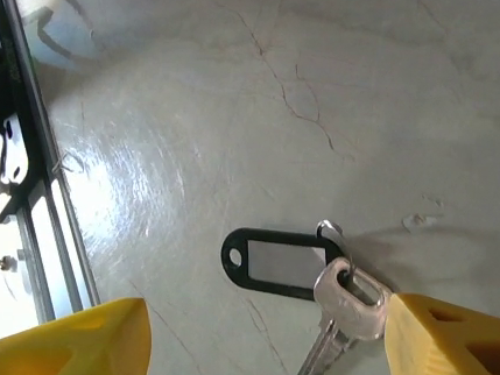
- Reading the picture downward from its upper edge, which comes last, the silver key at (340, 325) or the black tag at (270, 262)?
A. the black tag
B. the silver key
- B
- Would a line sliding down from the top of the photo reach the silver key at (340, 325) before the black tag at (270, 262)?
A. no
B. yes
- A
